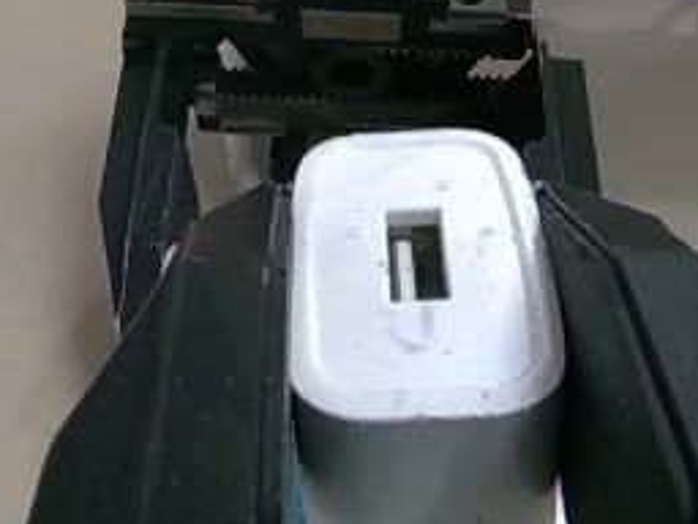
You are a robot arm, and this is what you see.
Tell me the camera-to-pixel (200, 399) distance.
2.8 inches
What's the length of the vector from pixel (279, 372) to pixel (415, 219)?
1.3 inches
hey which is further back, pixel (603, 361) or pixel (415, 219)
pixel (415, 219)
